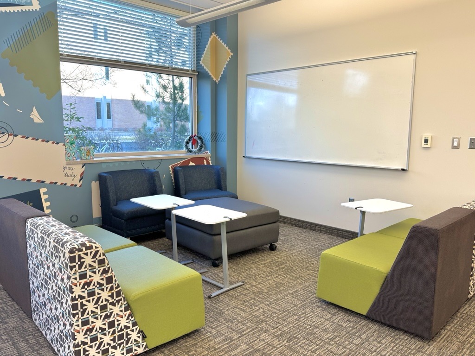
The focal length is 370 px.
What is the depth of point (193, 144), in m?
5.555
